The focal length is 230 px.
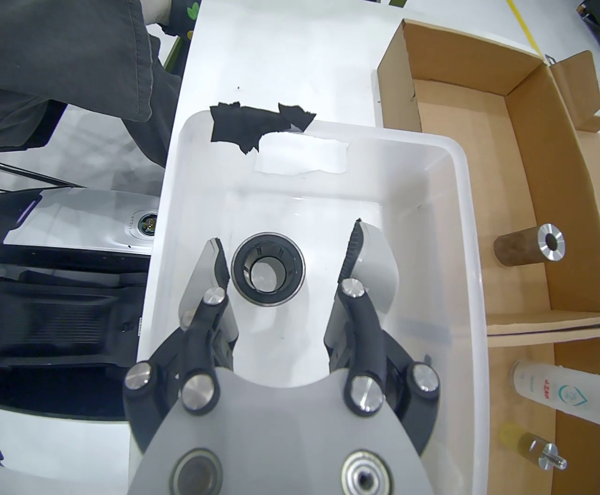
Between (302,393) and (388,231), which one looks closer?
(302,393)

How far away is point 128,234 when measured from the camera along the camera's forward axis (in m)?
0.43

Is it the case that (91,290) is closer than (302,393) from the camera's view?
No

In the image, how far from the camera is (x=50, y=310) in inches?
17.12

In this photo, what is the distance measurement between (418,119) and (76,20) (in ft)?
1.36

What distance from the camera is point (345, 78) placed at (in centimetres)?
28.4

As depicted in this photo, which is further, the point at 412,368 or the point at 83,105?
the point at 83,105

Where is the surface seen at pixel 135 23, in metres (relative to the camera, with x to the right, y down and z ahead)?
(-0.243, -0.334, 0.319)

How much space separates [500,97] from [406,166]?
0.28 metres

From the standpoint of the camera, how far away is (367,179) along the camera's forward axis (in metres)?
0.21

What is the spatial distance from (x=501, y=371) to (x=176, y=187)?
0.35m

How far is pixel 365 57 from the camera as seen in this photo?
11.62 inches

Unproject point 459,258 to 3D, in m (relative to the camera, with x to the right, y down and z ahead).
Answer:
(0.113, 0.014, 0.145)

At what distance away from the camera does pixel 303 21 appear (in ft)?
0.98

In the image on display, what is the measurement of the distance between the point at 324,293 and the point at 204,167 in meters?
0.16

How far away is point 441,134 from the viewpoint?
10.77 inches

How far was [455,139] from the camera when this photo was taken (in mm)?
274

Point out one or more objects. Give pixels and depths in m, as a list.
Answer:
- white tray (462, 196): 0.150 m
